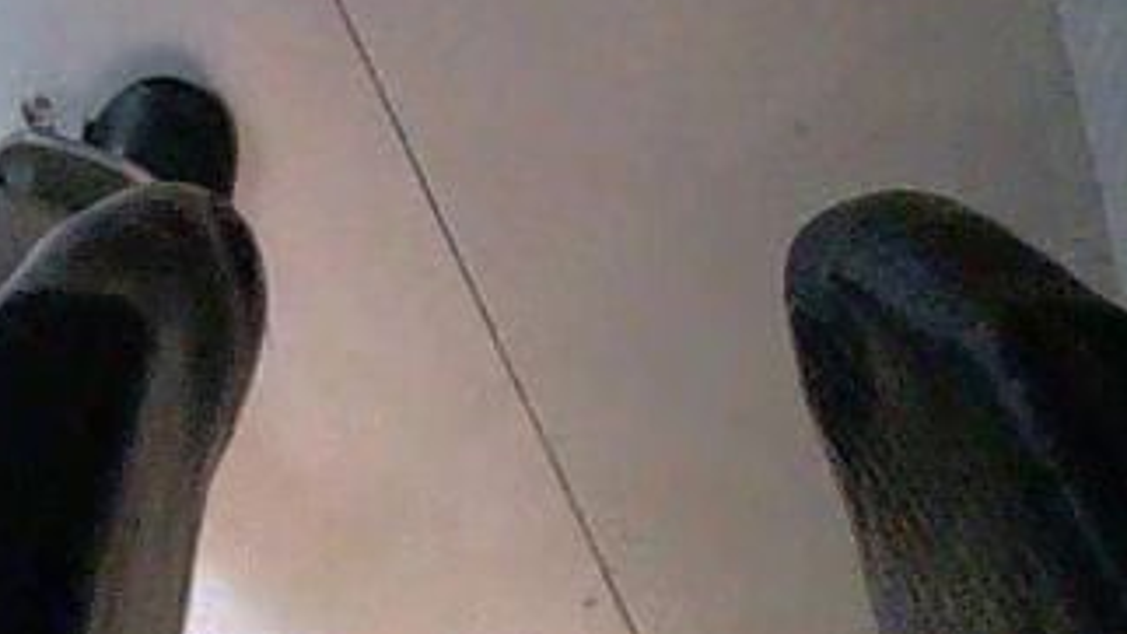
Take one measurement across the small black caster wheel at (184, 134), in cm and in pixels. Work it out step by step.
Real size ≈ 5.9 cm
Endpoints: (115, 100), (237, 161)
Apparent size = √((237 - 115)² + (161 - 100)²) = 136 px
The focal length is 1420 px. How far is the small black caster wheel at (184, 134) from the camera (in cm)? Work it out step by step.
Depth = focal length · real size / apparent size = 1420 · 5.9 / 136 = 61.6 cm
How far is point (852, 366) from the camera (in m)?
0.09
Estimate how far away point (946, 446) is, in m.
0.08
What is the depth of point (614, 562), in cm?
67.5
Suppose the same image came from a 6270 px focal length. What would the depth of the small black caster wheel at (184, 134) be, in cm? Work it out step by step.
Depth = focal length · real size / apparent size = 6270 · 5.9 / 136 = 272.0 cm
